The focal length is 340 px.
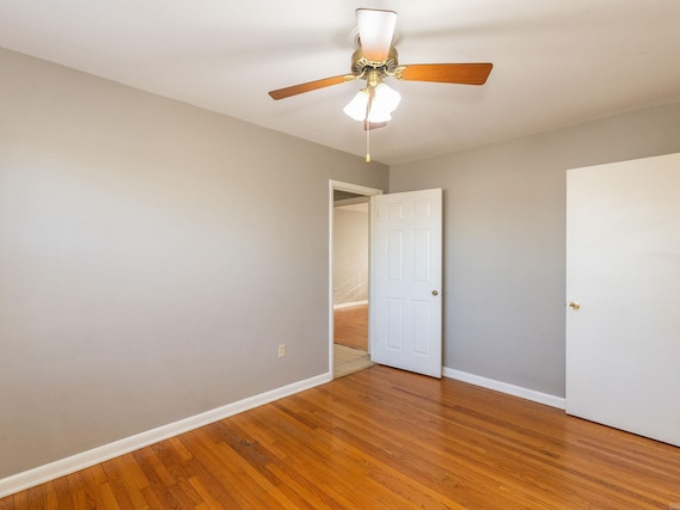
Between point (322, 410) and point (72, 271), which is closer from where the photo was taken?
point (72, 271)

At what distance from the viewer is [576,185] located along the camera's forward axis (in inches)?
107

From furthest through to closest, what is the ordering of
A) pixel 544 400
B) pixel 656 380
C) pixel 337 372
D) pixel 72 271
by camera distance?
pixel 337 372 → pixel 544 400 → pixel 656 380 → pixel 72 271

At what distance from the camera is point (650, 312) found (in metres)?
2.44

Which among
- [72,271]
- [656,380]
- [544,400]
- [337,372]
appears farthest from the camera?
[337,372]

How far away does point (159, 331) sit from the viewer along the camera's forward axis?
7.52 feet

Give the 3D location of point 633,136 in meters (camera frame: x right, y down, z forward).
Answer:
(2.21, -0.89, 2.65)

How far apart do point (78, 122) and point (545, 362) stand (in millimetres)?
3948

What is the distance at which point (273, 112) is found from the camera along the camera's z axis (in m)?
2.58

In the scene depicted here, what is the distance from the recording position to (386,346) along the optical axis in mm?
3880

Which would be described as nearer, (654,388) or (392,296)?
(654,388)

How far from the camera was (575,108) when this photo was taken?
2569 millimetres

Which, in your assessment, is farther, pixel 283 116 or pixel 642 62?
pixel 283 116

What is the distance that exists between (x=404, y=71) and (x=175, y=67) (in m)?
1.36

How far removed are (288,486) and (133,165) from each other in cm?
221

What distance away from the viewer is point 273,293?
2.97 m

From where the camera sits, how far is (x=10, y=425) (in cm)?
174

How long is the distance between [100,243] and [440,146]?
120 inches

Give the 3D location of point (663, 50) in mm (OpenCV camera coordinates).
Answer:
(1729, -1094, 1888)

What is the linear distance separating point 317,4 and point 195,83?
107cm

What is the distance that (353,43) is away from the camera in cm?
173

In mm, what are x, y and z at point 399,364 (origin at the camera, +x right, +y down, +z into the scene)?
(656, 1227, 3776)

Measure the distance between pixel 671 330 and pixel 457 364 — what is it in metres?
1.69
